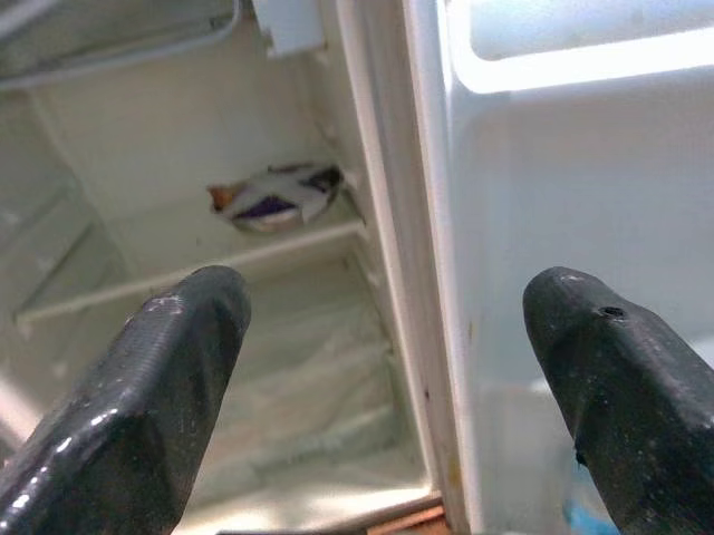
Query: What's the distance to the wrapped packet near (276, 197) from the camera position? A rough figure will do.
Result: 51 cm from the camera.
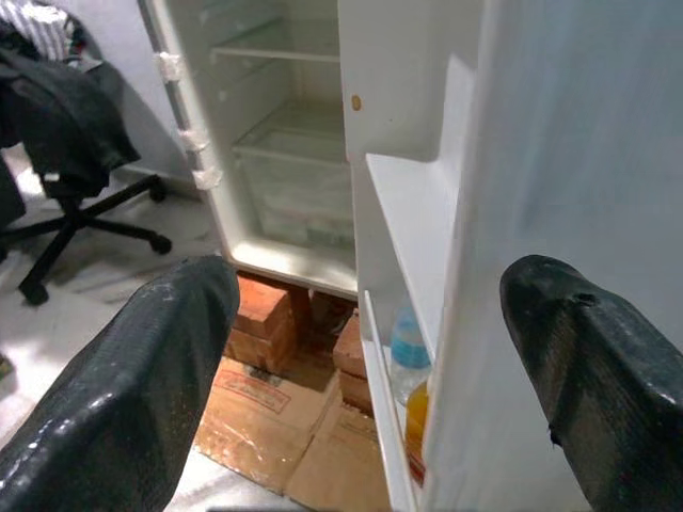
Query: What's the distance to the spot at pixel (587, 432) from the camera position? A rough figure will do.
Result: 7 cm from the camera.
